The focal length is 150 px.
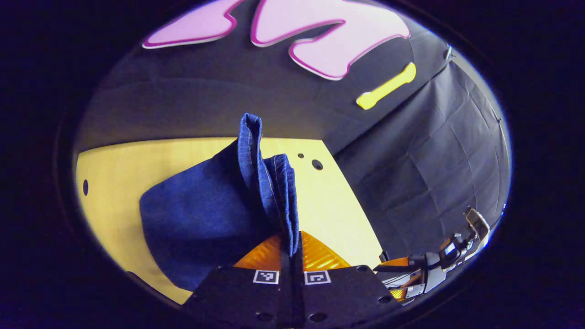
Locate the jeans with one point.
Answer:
(263, 182)

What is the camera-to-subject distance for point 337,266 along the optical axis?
70 millimetres

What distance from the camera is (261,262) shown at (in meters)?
0.077
